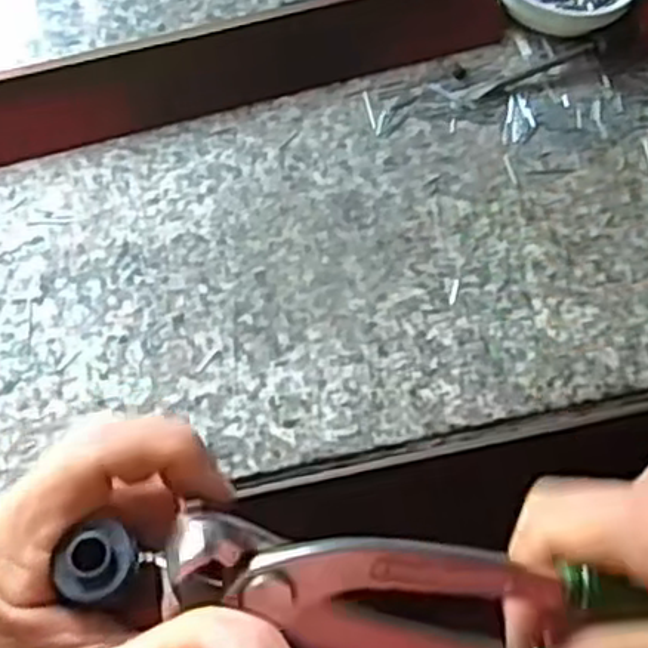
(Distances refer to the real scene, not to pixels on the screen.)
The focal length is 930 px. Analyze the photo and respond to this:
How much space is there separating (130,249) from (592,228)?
7.69 inches

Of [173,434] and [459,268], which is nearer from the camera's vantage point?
[173,434]

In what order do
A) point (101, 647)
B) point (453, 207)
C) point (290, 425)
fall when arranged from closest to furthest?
point (101, 647) < point (290, 425) < point (453, 207)

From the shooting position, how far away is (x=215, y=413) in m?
0.36

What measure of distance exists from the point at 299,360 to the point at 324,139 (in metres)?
0.10

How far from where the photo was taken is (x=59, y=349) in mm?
366

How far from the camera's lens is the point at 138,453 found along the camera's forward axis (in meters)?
0.23

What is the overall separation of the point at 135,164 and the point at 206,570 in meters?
0.22

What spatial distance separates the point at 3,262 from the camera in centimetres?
37.9

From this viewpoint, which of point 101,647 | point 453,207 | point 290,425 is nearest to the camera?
point 101,647

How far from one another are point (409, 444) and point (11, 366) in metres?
0.15

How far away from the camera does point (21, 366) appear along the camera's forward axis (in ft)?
1.19

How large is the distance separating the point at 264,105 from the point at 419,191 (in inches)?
3.23

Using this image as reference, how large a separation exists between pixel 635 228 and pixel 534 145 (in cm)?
5.6

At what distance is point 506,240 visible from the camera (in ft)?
1.29

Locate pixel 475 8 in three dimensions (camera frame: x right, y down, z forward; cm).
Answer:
(7.3, -15.1, 42.8)

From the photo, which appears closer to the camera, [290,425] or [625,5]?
[290,425]

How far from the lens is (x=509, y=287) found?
38.4cm

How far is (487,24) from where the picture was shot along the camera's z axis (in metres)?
0.43

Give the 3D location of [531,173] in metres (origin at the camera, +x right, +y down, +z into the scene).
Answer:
(0.092, -0.067, 0.406)

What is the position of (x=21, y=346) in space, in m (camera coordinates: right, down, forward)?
(-0.118, 0.008, 0.366)

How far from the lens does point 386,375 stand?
367 millimetres
